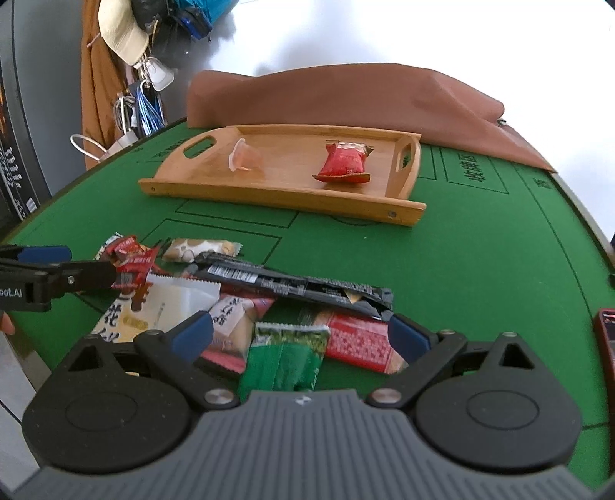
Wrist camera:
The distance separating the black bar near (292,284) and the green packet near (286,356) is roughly 5.6 centimeters.
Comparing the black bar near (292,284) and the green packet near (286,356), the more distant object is the black bar.
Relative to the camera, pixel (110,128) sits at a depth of 89.8 centimeters.
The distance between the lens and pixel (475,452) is 3.5 centimeters.
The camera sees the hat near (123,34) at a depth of 58.1 centimeters.
